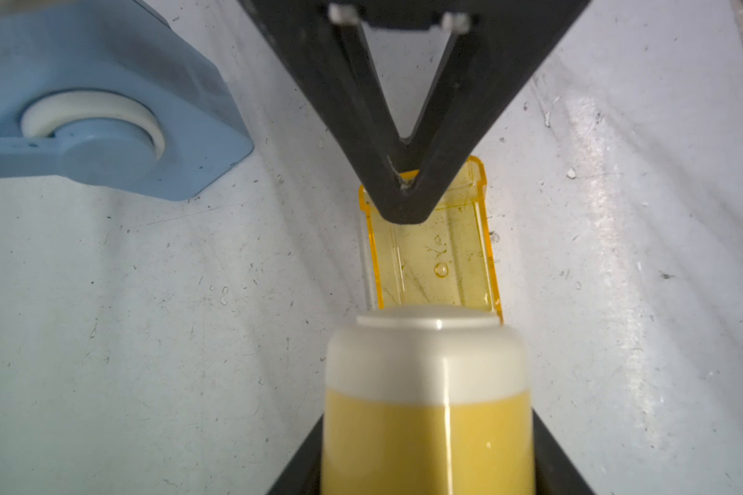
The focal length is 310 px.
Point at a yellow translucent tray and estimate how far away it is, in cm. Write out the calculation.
Pixel: (433, 259)
Edges: (370, 251), (488, 237)
Apparent size = sqrt((488 - 370)**2 + (251 - 237)**2) = 119 px
True size ~ 5.4 cm
Distance from the camera = focal length * true size / apparent size = 310 * 5.4 / 119 = 14.1 cm
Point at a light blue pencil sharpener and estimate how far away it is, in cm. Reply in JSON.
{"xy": [93, 98], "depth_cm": 9.7}
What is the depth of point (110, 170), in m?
0.111
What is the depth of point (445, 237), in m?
0.140
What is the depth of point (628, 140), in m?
0.132
